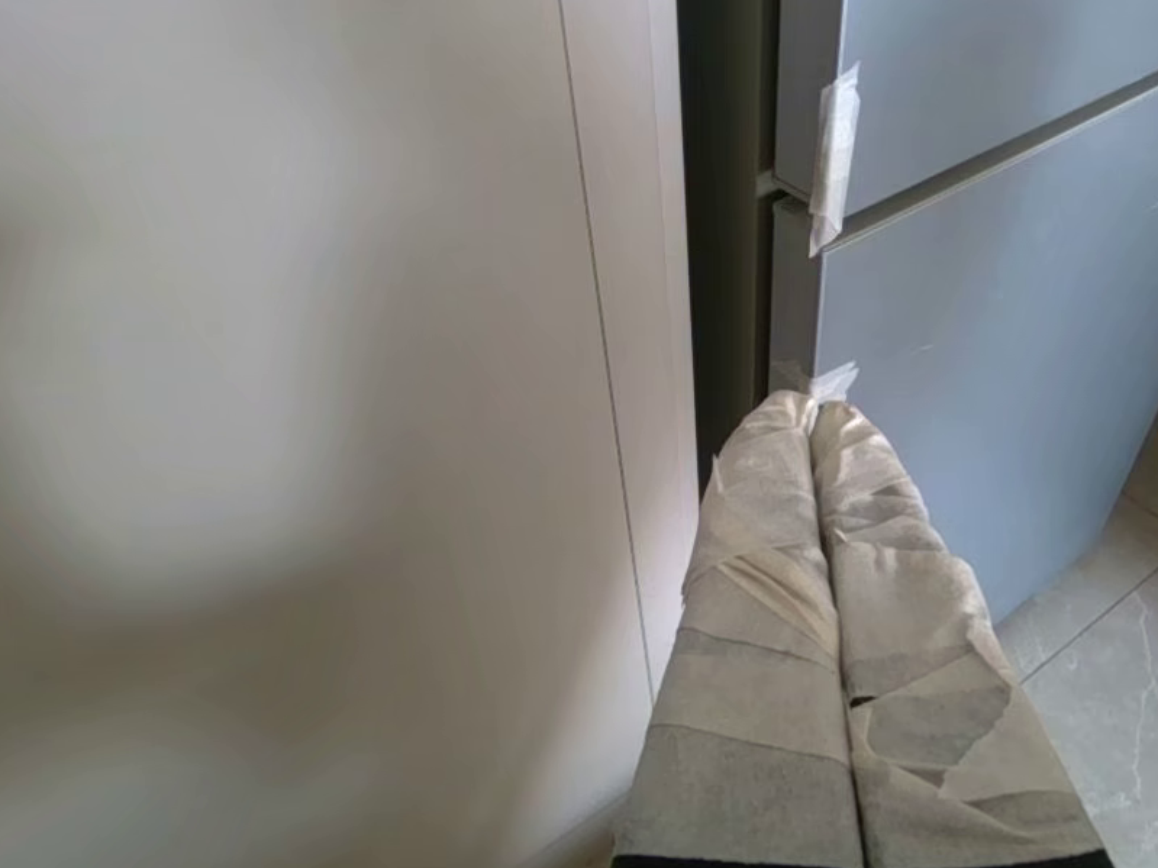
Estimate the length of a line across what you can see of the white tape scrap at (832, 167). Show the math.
True span ≈ 9.5 cm
Edges: (825, 244), (842, 74)
Span in pixels = √((842 - 825)² + (244 - 74)²) = 171 px
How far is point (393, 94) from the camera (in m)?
0.42
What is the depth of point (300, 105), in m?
0.39
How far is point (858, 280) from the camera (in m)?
0.58
